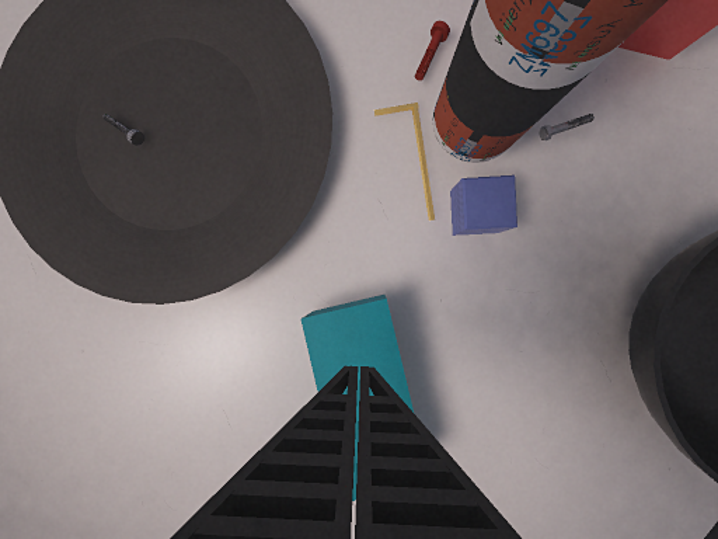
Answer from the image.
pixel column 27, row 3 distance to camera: 20.9 centimetres
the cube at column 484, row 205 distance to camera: 16.4 centimetres
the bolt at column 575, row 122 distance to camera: 18.4 centimetres
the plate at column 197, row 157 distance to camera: 19.8 centimetres
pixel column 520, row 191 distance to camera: 19.1 centimetres
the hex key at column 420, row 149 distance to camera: 19.1 centimetres
